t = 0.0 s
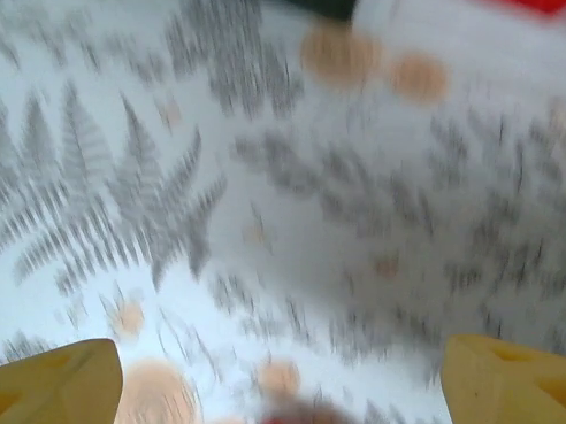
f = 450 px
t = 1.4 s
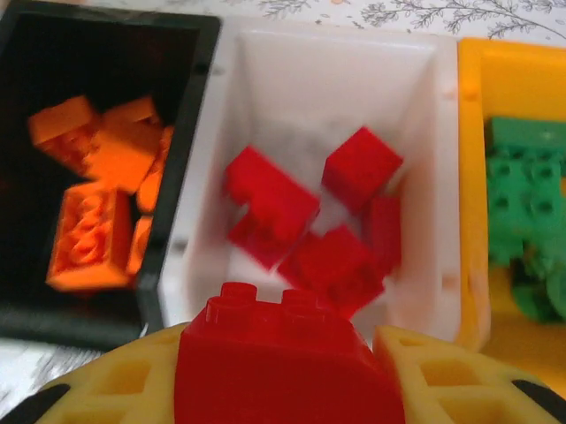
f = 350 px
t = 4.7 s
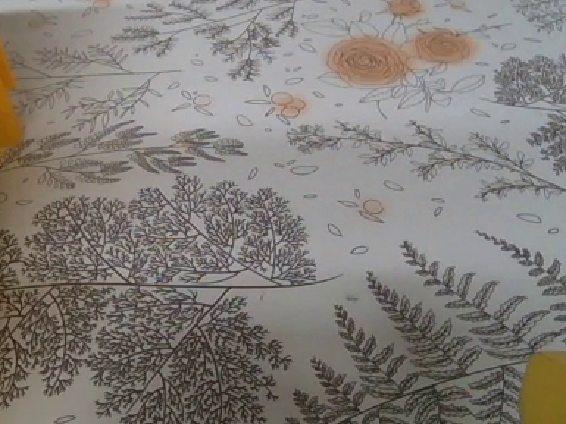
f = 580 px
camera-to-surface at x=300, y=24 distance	30.4 centimeters
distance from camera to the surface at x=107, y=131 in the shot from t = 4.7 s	24.8 centimeters
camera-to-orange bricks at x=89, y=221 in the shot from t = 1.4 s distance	20.2 centimeters
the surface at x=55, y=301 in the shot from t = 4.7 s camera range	19.6 centimeters
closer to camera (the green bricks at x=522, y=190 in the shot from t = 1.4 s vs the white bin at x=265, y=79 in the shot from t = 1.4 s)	The green bricks
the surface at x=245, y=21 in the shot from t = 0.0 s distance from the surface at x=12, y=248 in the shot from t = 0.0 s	16.4 centimeters
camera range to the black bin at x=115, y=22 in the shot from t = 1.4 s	18.1 centimeters
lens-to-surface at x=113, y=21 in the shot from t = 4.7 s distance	30.2 centimeters
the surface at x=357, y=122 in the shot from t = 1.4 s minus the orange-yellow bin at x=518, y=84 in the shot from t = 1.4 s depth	5.6 centimeters
